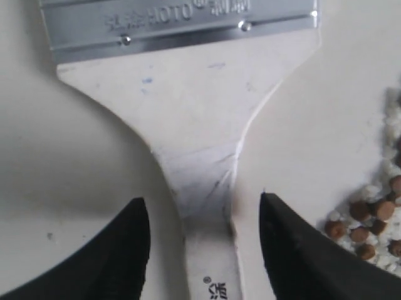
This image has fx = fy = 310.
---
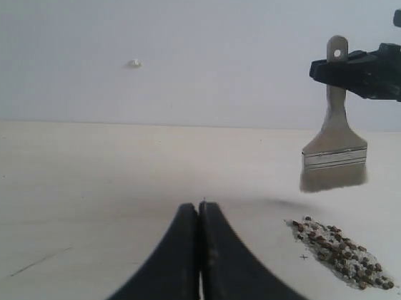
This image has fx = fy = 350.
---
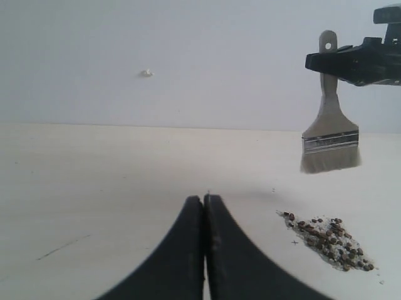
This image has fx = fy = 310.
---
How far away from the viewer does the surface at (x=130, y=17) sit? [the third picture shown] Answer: 58.3 cm
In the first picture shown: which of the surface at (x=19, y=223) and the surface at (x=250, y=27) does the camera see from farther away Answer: The surface at (x=19, y=223)
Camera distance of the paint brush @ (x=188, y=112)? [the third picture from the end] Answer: 11.2 cm
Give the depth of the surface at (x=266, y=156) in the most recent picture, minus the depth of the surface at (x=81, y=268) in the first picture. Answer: 61.9 cm
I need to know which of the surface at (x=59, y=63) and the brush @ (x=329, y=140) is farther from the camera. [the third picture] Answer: The surface at (x=59, y=63)
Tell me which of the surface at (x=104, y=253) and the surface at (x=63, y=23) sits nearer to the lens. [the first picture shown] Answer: The surface at (x=104, y=253)
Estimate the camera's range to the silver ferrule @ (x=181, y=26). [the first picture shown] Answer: 10.4 cm
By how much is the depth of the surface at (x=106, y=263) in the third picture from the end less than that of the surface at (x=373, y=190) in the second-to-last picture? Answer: 54.8 cm
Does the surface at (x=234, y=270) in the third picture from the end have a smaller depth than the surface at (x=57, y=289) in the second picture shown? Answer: Yep
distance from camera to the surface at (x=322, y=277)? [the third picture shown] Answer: 38.3 cm
